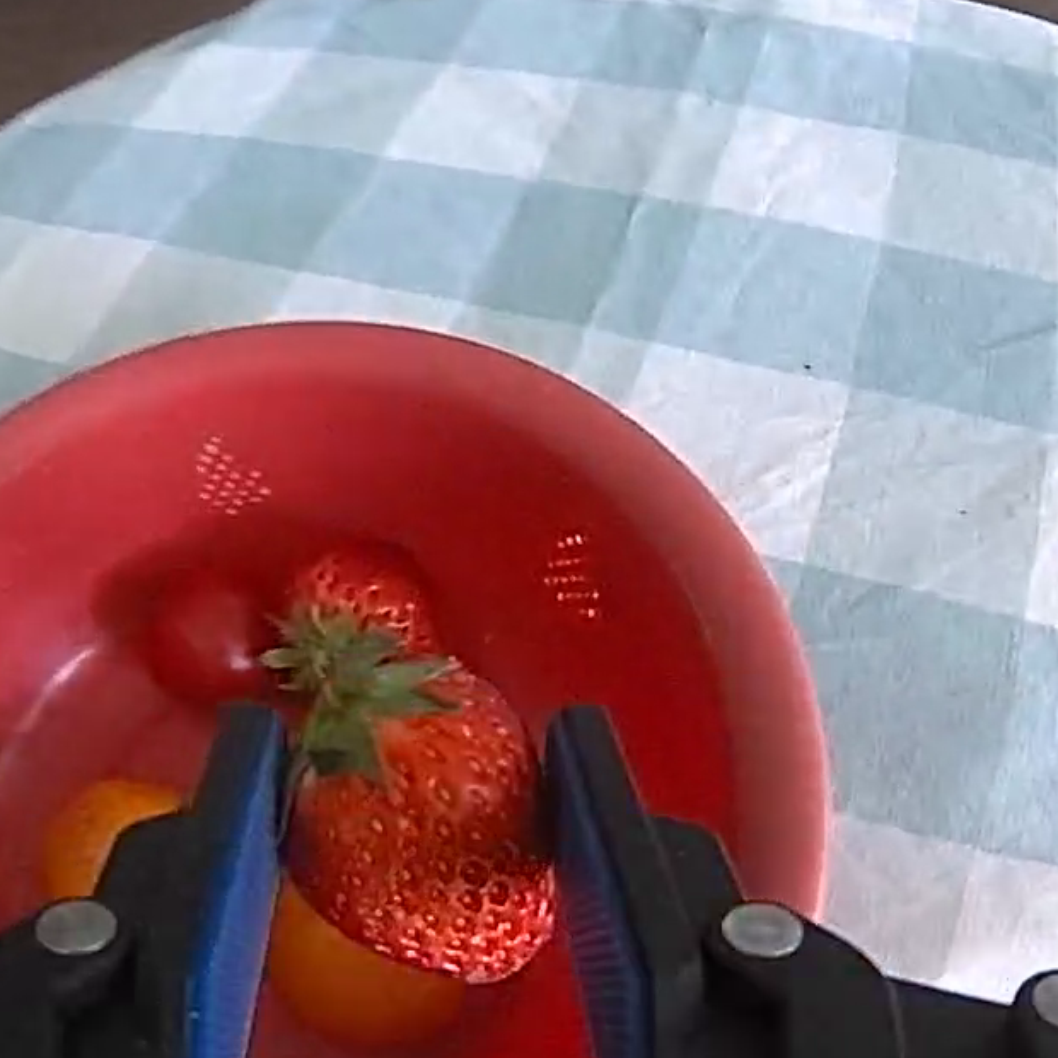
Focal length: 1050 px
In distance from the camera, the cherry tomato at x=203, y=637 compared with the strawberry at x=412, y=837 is farther.
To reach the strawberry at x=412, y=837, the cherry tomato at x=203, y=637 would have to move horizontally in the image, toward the right.
